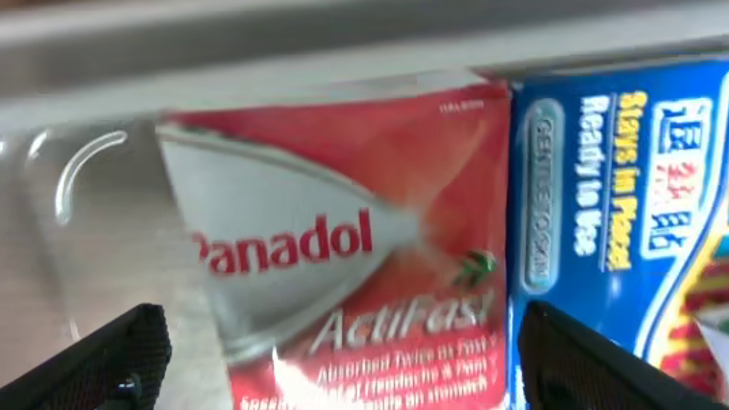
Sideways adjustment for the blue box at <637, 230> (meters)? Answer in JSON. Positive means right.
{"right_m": 0.071}
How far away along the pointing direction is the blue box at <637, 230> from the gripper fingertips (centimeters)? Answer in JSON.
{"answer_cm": 1.5}
